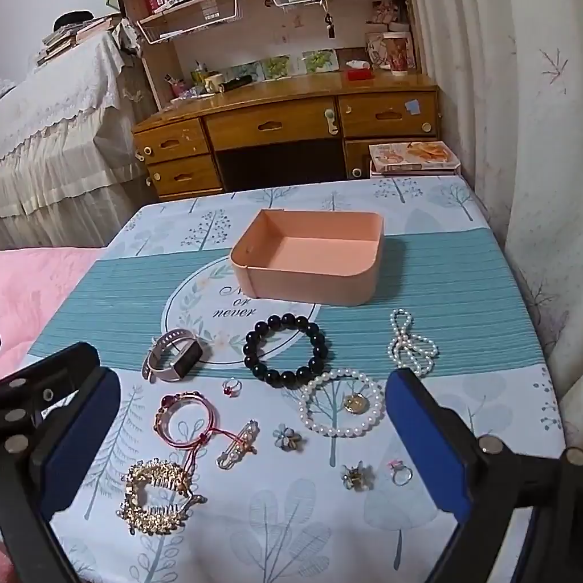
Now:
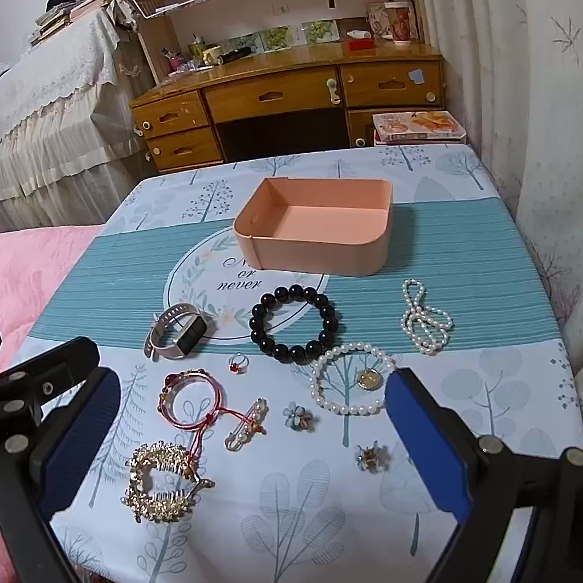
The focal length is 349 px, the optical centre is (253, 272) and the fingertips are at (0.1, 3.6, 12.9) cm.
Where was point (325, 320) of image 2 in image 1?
[315, 347]
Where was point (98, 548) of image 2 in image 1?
[92, 558]
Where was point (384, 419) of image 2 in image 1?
[369, 439]
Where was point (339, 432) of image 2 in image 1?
[326, 452]
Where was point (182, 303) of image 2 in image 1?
[179, 328]
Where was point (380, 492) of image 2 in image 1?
[364, 509]
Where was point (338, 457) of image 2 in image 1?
[325, 476]
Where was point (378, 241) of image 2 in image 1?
[368, 272]
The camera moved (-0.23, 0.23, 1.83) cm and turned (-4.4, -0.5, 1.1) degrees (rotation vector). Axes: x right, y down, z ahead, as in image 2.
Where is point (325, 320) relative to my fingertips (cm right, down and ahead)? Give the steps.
In image 1: (315, 347)
Lens distortion: small
Corrected for the turn = (315, 347) rotated by (4.4, 0.5, -1.1) degrees = (318, 318)
Disparity in x = 318 − 325 = -7 px, too small to triangulate
Estimated depth ≈ 32.0 cm
Right of the camera ≈ 6.8 cm
Down from the camera ≈ 4.4 cm
Offset = (right, down, depth) − fingertips = (6.8, 4.4, 32.0) − (0.1, 3.6, 12.9) = (6.7, 0.8, 19.1) cm
Between the fingers? no
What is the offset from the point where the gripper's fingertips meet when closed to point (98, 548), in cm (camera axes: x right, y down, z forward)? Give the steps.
In image 1: (92, 558)
Lens distortion: too large to triangulate
Estimated depth ≈ 20.8 cm
Right of the camera ≈ -13.4 cm
Down from the camera ≈ 23.9 cm
Offset = (right, down, depth) − fingertips = (-13.4, 23.9, 20.8) − (0.1, 3.6, 12.9) = (-13.5, 20.3, 7.9) cm
Between the fingers? no
